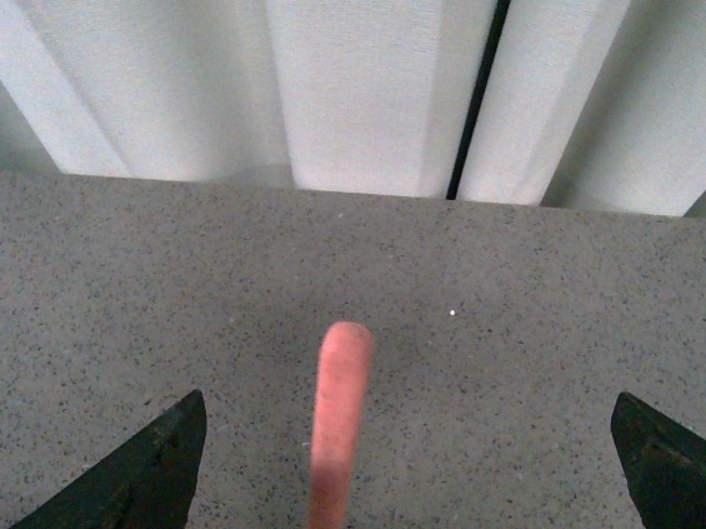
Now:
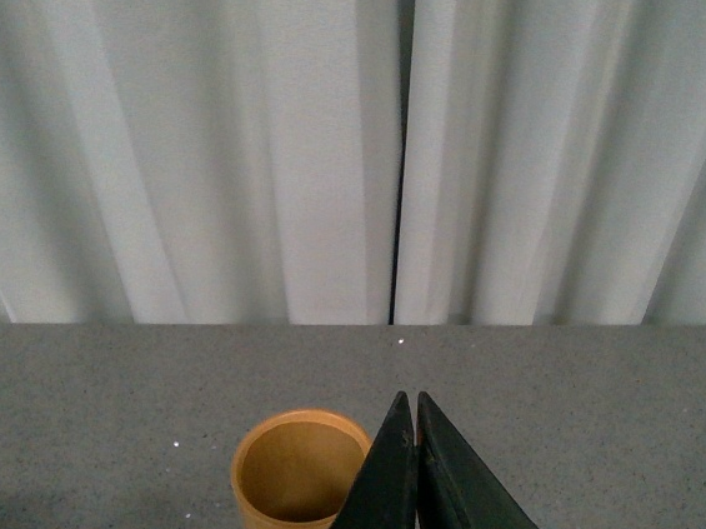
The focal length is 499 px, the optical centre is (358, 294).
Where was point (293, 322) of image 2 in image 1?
[298, 186]
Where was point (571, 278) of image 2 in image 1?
out of view
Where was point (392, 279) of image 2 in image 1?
[469, 127]
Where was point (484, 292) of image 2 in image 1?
[619, 156]
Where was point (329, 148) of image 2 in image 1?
out of view
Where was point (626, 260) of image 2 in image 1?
out of view
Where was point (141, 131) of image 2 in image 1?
out of view
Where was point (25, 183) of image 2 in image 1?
out of view
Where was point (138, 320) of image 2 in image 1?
[60, 173]
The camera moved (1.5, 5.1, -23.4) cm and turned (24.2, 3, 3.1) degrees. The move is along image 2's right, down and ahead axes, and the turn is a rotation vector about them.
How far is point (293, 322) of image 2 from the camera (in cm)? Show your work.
In image 1: (298, 186)
Lens distortion: small
Corrected for the turn = (298, 186) rotated by (-24.2, -3, -3.1) degrees = (271, 404)
Parallax in y = 404 - 322 = 82 px
Pixels from centre = 404 - 294 = 110 px
Depth = (focal length * move down - pixels from centre * move ahead) / parallax = (499 * 5.1 - 110 * (-23.4)) / 82 = (2544.9 - (-2574)) / 82 = 5118.9 / 82 = 62.4 cm
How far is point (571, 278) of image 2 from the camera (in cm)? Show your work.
In image 1: out of view, so can't triangulate
Depth: about 64.1 cm
